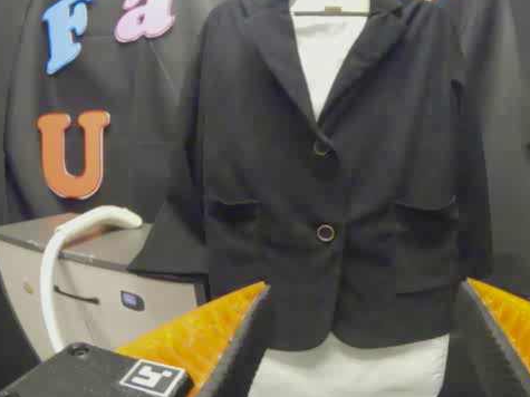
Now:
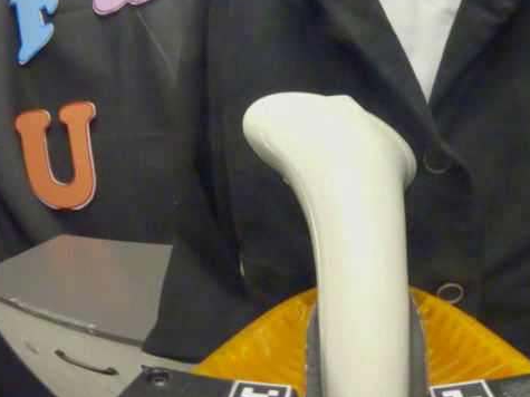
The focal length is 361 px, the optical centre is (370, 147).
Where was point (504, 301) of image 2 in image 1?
[369, 249]
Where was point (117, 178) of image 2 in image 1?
[121, 177]
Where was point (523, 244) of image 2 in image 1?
[379, 207]
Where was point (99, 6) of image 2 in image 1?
[120, 34]
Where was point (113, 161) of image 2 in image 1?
[119, 162]
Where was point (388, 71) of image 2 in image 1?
[294, 95]
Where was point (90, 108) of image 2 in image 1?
[106, 117]
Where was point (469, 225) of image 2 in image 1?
[339, 189]
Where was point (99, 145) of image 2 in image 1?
[109, 148]
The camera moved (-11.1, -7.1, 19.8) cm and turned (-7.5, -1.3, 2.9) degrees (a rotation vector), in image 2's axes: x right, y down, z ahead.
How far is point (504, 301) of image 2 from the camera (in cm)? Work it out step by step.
Same point in image 1: (369, 249)
Lens distortion: too large to triangulate
Depth by eye ≈ 29.3 cm
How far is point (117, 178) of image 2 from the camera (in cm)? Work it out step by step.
Same point in image 1: (121, 177)
Lens distortion: too large to triangulate
Depth by eye ≈ 69.3 cm
